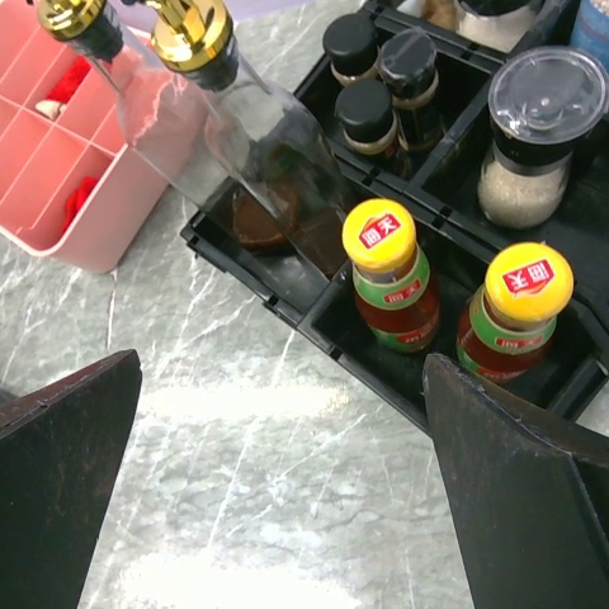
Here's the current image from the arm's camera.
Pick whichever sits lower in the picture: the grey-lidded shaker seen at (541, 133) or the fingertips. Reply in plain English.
In the picture, the fingertips appear lower than the grey-lidded shaker seen at (541, 133).
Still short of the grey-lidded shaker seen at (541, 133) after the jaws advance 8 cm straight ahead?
yes
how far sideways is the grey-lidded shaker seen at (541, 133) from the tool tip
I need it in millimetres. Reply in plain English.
The off-center distance of the grey-lidded shaker seen at (541, 133) from the gripper centerline is 141 mm right.
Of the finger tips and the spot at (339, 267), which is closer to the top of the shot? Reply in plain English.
The spot at (339, 267) is closer to the top edge than the finger tips.
